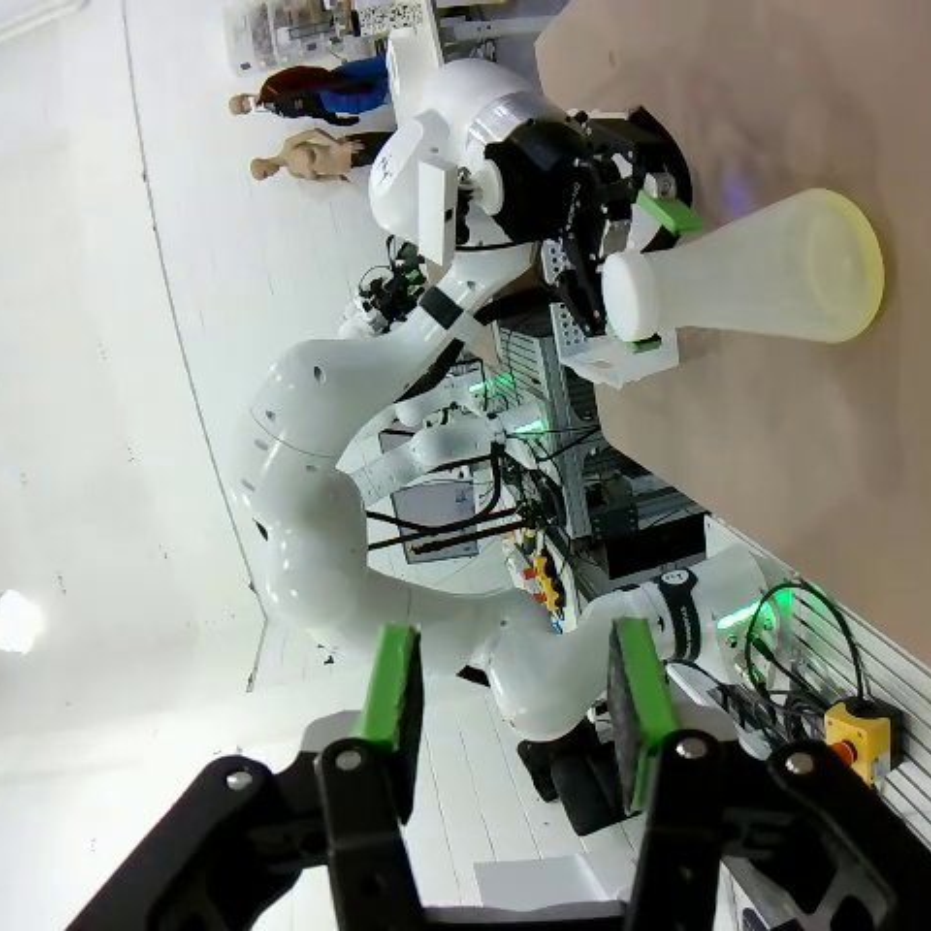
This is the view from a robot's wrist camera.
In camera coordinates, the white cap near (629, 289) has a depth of 38.4 cm.
